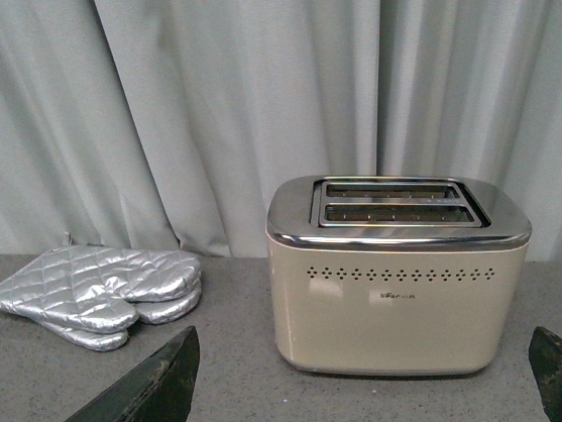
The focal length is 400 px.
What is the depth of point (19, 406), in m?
0.41
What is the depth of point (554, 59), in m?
0.52
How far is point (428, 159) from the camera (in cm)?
60.2
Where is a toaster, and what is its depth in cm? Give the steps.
Location: (396, 270)
Edges: (271, 274), (518, 277)
Span in the image = √((518 − 271)² + (277 − 274)²) = 247 px
Real span ≈ 23.0 cm
Depth = focal length × real span / span in the image = 400 × 23.0 / 247 = 37.2 cm
